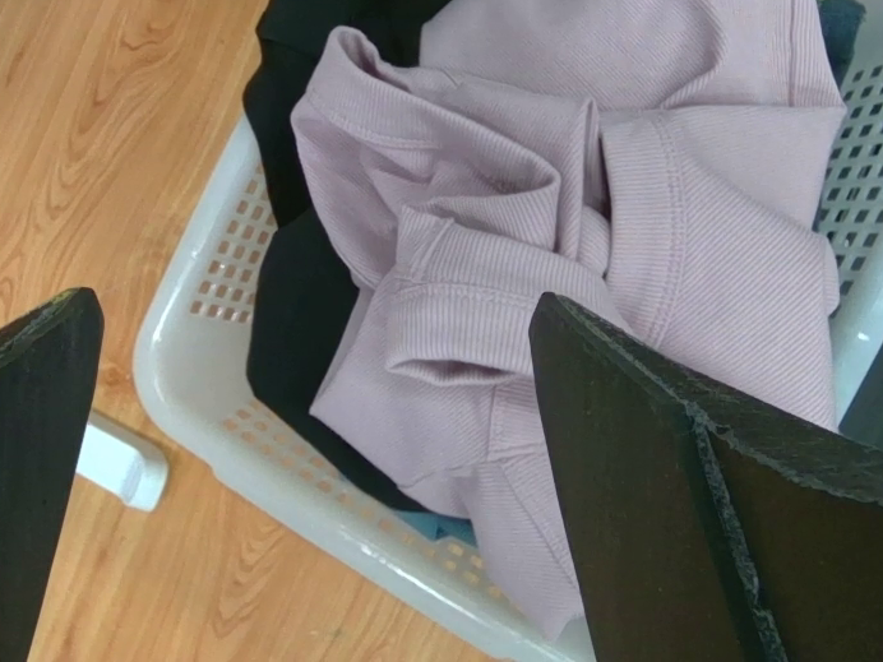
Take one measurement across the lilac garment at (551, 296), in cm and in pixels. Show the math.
Physical span ≈ 17.1 cm
Endpoints: (352, 309), (837, 278)
Apparent span = √((837 - 352)² + (309 - 278)²) = 486 px
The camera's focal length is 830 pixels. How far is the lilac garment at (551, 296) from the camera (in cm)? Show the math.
Depth = focal length · physical span / apparent span = 830 · 17.1 / 486 = 29.2 cm
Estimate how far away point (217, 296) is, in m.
0.396
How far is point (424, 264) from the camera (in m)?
0.275
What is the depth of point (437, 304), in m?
0.263
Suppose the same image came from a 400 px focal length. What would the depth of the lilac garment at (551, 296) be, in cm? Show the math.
Depth = focal length · physical span / apparent span = 400 · 17.1 / 486 = 14.1 cm
